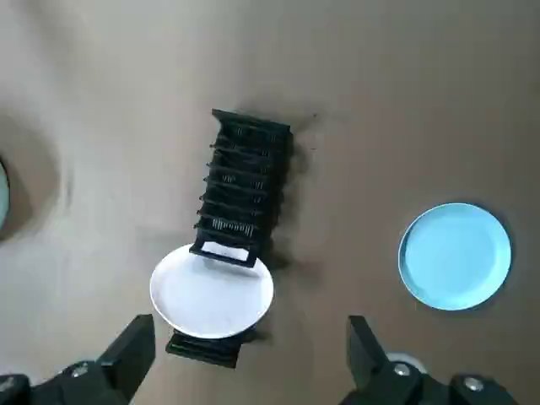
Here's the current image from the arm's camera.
The camera sees the white plate at 211,299 at a depth of 50 cm.
The width of the blue plate at 454,259 is 18 cm.
Width-wise, the white plate at 211,299 comes in at 18 cm.
The direct distance between the blue plate at 454,259 and the white plate at 211,299 works out to 42 cm.
